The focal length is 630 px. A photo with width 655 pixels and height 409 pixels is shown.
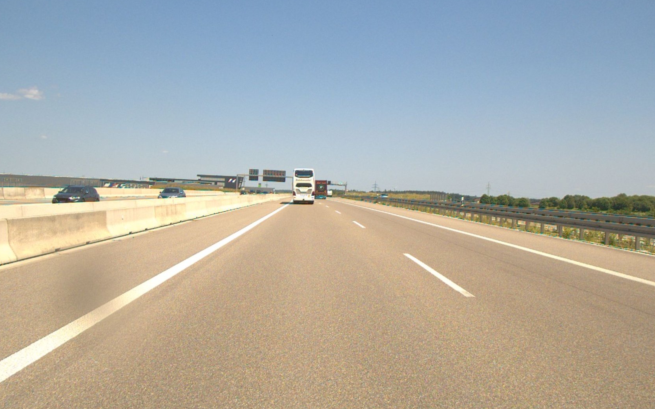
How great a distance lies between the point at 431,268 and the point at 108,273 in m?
6.17

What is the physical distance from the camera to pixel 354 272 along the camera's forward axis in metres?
12.1

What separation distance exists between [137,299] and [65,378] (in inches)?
146

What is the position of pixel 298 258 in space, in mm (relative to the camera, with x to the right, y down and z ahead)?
(-657, 1163, 14279)

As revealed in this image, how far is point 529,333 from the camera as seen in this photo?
7036mm

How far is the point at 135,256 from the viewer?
14.1 metres

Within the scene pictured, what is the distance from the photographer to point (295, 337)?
6624 mm

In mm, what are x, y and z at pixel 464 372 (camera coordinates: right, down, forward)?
(1184, 1381, 5516)

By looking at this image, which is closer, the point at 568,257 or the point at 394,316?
the point at 394,316

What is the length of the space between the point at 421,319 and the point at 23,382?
439 cm

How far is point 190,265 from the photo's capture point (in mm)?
12648

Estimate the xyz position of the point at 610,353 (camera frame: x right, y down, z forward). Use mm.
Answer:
(2752, 1378, 6229)

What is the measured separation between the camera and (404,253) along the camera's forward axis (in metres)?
15.8

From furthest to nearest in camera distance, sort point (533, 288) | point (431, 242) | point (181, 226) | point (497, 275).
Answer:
point (181, 226) → point (431, 242) → point (497, 275) → point (533, 288)

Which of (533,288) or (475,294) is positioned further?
(533,288)

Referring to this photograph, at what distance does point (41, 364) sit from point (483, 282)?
294 inches

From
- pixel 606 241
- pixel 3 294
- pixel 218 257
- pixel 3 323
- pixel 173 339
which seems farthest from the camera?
pixel 606 241

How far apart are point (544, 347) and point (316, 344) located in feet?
7.51

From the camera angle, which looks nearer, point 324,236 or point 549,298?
point 549,298

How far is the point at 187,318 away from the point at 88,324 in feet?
3.62

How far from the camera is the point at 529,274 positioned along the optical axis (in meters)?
12.2

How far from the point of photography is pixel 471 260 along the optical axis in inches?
577

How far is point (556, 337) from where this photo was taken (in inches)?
271
